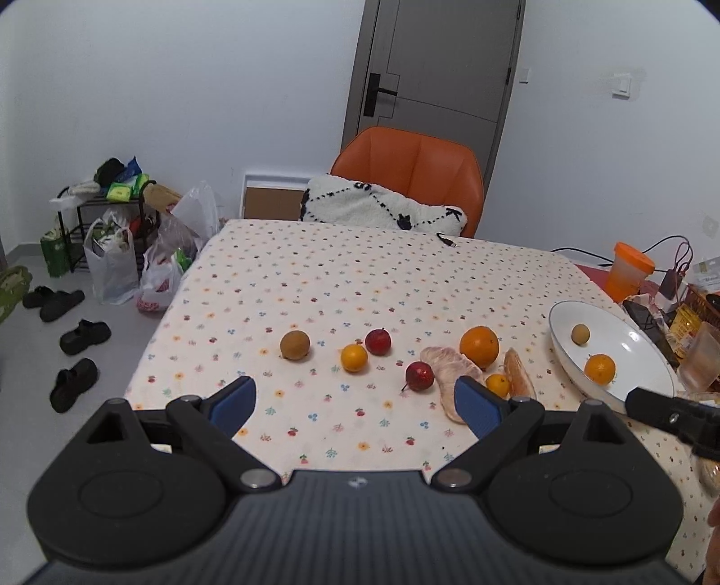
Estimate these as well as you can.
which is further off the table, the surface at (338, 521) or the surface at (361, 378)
The surface at (338, 521).
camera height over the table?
217 millimeters.
